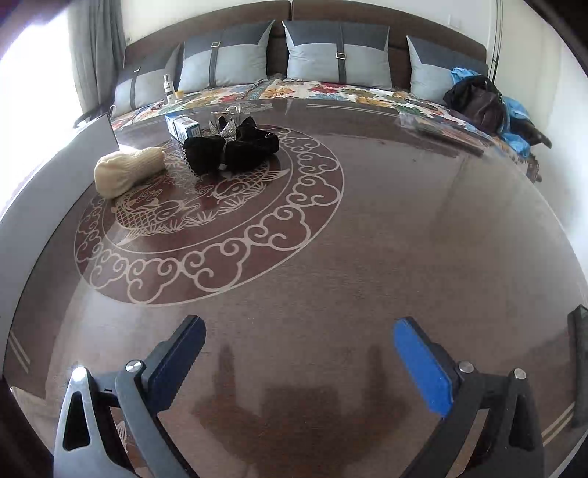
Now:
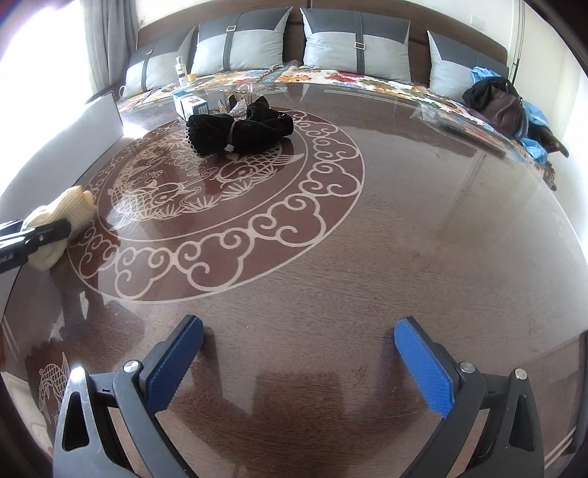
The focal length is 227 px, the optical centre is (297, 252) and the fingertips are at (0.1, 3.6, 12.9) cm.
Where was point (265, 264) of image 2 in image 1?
[261, 266]
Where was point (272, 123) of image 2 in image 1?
[260, 143]
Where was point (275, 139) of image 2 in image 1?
[263, 157]
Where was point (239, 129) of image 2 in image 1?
[231, 150]
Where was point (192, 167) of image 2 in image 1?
[189, 185]
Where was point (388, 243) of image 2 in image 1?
[370, 243]
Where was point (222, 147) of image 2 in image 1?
[216, 167]
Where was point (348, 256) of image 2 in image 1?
[331, 255]
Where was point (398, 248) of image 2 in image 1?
[380, 247]
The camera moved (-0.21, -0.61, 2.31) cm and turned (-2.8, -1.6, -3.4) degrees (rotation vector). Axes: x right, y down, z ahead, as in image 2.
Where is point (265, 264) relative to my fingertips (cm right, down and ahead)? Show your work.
Match in image 1: (261, 266)
Lens distortion: small
With the camera's turn undone = (261, 266) rotated by (2.8, 1.6, 3.4) degrees = (267, 253)
Parallax in y = 253 − 264 = -11 px
Pixels from centre = 253 − 252 = 1 px
Depth = (focal length × move down − pixels from centre × move ahead) ÷ parallax = (227 × (-0.61) − 1 × 2.31) ÷ (-11) = (-138.47 − 2.31) ÷ (-11) = -140.78 ÷ (-11) = 12.8 cm
Right of the camera = (x − centre x) × depth ÷ focal length = (265 − 297) × 12.8 ÷ 227 = -1.8 cm
Down from the camera = (y − centre y) × depth ÷ focal length = (264 − 252) × 12.8 ÷ 227 = 0.7 cm
Offset = (right, down, depth) − fingertips = (-1.8, 0.7, 12.8) − (0.1, 3.6, 12.9) = (-1.9, -2.9, -0.1) cm
Would closing now pinch that exact spot? no
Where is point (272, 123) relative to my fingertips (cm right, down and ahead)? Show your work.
Match in image 1: (260, 143)
Lens distortion: too large to triangulate
Estimated depth ≈ 19.8 cm
Right of the camera ≈ -2.5 cm
Down from the camera ≈ -12.7 cm
Offset = (right, down, depth) − fingertips = (-2.5, -12.7, 19.8) − (0.1, 3.6, 12.9) = (-2.6, -16.3, 6.9) cm
Would closing now pinch that exact spot? no
